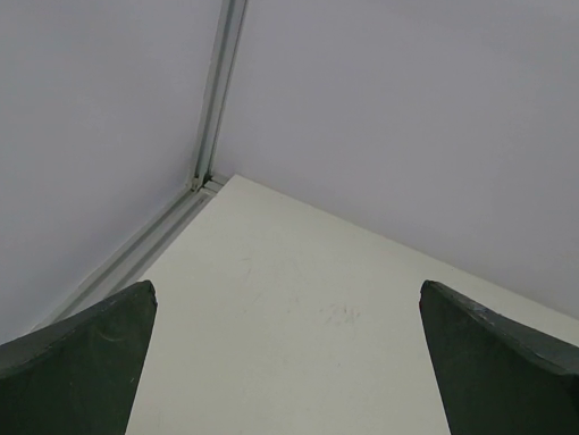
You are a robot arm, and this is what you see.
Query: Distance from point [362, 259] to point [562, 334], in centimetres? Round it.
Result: 35 centimetres
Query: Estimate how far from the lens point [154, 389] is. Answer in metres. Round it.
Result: Roughly 0.45 metres.
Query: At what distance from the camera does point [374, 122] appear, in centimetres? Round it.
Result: The camera is 71 centimetres from point [374, 122].
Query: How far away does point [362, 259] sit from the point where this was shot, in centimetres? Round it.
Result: 73 centimetres.
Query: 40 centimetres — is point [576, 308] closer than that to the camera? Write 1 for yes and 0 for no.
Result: 0
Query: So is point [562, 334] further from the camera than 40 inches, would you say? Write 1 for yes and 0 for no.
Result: 0
